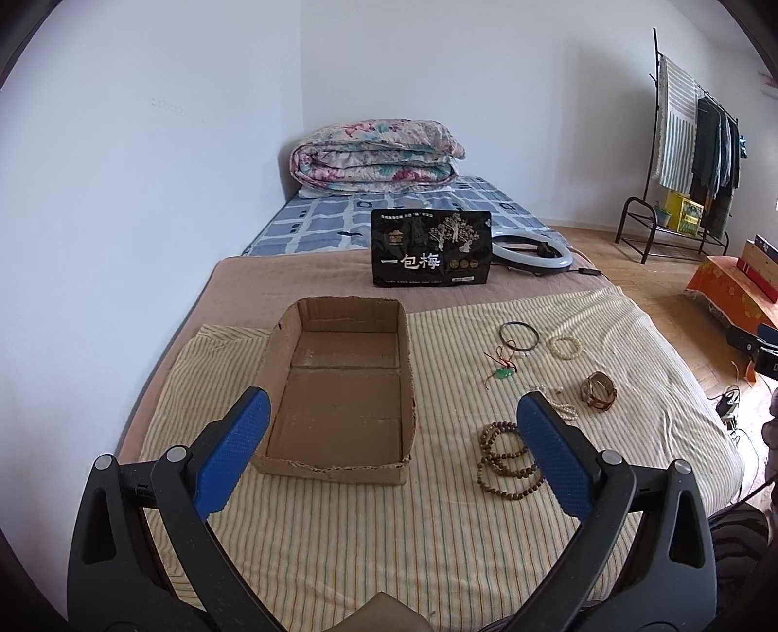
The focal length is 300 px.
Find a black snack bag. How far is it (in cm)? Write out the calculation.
Pixel: (419, 246)
Edges: (371, 247), (491, 246)
Apparent size = √((491 − 371)² + (247 − 246)²) = 120 px
Actual size ≈ 23.4 cm
Depth = focal length × actual size / apparent size = 300 × 23.4 / 120 = 58.5 cm
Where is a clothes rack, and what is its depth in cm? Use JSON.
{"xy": [630, 242], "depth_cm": 167.1}
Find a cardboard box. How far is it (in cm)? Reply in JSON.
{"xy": [333, 372], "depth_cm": 40.1}
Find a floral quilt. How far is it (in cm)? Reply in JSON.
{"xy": [377, 154], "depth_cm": 114.5}
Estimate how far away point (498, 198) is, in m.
1.237
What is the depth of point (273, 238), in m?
0.866
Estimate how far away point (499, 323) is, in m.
0.489
